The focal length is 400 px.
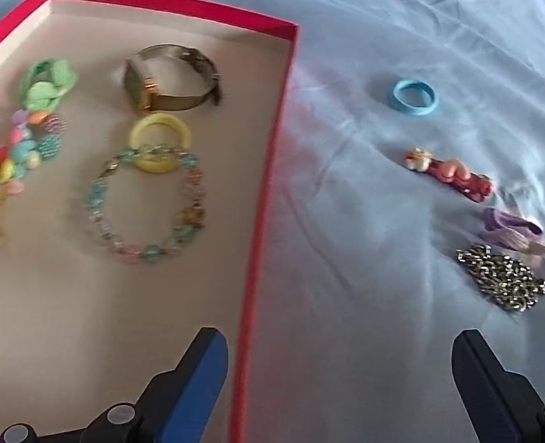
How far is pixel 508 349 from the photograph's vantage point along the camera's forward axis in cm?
16.3

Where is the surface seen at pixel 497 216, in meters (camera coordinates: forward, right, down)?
(0.208, 0.133, -0.004)

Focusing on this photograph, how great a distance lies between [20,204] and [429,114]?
0.875 ft

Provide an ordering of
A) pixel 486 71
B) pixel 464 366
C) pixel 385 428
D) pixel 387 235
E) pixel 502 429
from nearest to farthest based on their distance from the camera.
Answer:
pixel 502 429, pixel 464 366, pixel 385 428, pixel 387 235, pixel 486 71

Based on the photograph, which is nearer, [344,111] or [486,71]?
[344,111]

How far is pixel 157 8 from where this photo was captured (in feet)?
0.843

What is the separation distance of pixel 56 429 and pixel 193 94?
0.635ft

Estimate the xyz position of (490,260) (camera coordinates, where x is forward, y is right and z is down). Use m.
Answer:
(0.196, 0.120, 0.022)

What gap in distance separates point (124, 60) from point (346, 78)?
0.159 meters

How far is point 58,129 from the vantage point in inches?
7.51

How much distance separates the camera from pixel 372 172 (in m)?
0.224

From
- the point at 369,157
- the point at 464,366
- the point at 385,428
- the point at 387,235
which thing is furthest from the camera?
the point at 369,157

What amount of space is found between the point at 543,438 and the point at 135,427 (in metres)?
0.085

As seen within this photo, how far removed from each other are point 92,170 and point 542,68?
46.5 centimetres

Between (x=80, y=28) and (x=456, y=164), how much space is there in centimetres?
28.6

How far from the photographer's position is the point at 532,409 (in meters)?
0.065

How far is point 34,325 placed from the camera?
0.144m

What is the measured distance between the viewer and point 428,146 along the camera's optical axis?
0.247 metres

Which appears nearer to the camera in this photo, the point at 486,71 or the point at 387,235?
the point at 387,235

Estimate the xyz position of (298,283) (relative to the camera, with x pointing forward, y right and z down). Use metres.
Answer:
(0.175, 0.011, 0.028)

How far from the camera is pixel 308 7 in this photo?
0.302 m

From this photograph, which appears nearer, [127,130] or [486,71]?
[127,130]

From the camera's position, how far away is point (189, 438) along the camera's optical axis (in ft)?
0.267
